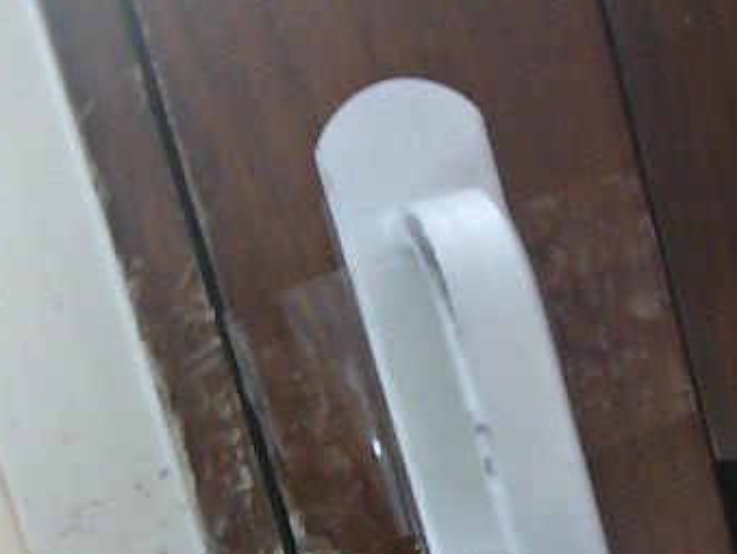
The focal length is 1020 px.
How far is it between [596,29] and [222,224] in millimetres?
75

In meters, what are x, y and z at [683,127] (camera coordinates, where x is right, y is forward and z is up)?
(0.058, 0.186, 0.028)

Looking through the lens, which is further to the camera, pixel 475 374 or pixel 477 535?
pixel 477 535

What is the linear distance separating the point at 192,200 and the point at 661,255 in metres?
0.084

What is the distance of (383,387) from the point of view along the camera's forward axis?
0.175 metres

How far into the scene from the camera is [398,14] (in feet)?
0.589

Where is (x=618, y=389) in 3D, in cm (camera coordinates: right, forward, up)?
(4.6, 18.3, -2.1)

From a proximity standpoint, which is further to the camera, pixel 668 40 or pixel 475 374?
pixel 668 40

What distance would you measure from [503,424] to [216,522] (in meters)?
0.058

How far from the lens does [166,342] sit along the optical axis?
0.572 ft

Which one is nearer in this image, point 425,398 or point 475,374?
point 475,374

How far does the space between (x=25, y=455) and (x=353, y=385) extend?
5.5cm

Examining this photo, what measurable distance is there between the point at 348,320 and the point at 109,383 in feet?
0.135

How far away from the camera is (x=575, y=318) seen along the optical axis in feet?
0.598

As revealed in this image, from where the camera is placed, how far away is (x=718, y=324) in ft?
0.610

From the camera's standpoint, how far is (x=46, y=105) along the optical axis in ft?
0.581

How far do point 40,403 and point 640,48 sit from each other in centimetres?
12.1

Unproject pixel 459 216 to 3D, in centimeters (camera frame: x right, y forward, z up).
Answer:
(1.3, 14.9, 0.9)

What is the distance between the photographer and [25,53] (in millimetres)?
177

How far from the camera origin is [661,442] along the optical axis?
0.184m

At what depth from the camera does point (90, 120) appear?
0.174m
